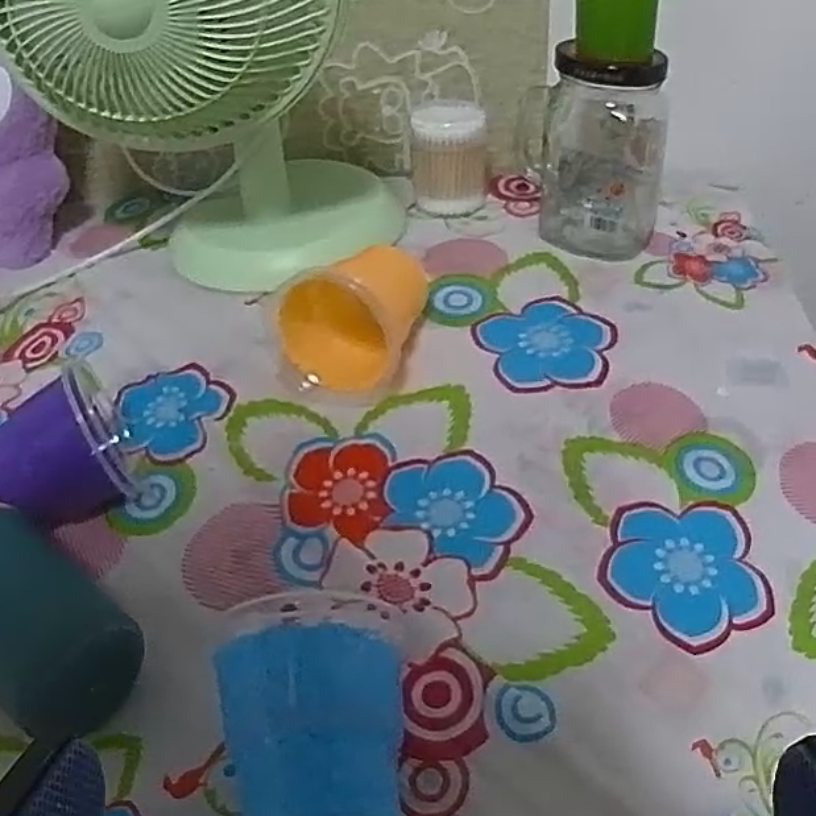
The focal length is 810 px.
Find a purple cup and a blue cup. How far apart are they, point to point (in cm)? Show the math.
Purple cup: at (42, 452), depth ~ 34.5 cm
Blue cup: at (313, 742), depth ~ 25.0 cm
Gap in the image plane ~ 17.5 cm
Depth gap = 34.5 - 25.0 = 9.5 cm
Straight-line distance = sqrt(gap in the image plane**2 + depth gap**2) = sqrt(17.5**2 + 9.5**2) = 19.9 cm
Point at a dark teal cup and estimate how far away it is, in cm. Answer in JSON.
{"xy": [29, 617], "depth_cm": 28.6}
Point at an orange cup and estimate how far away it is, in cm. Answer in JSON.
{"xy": [346, 327], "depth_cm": 44.6}
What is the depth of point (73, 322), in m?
0.51
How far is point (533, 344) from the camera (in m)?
0.47
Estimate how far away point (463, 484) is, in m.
0.40
